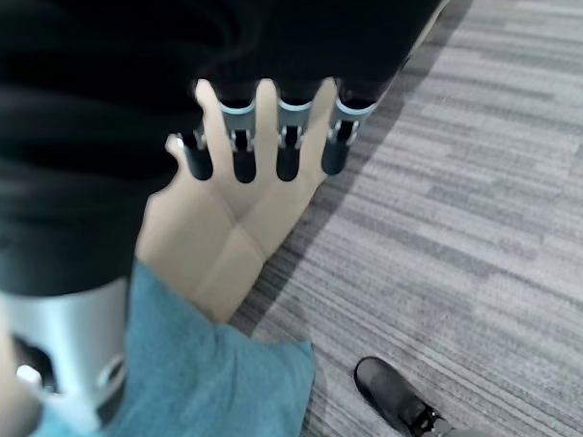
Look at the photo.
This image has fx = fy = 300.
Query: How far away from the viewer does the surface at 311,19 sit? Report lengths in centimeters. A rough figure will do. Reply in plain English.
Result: Along the camera's viewing axis, the surface at 311,19 is 6 centimeters out.
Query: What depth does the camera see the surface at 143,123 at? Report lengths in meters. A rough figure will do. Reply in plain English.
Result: From the lens, the surface at 143,123 is about 0.05 meters away.
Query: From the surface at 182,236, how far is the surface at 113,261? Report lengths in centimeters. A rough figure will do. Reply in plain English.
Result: The direct distance between the surface at 182,236 and the surface at 113,261 works out to 28 centimeters.
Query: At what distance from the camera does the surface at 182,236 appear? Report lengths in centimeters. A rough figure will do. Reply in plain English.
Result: Seen from the camera, the surface at 182,236 lies at a depth of 33 centimeters.
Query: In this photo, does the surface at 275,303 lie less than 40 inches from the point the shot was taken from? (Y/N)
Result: Y
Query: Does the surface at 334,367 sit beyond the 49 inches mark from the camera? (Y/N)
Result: N
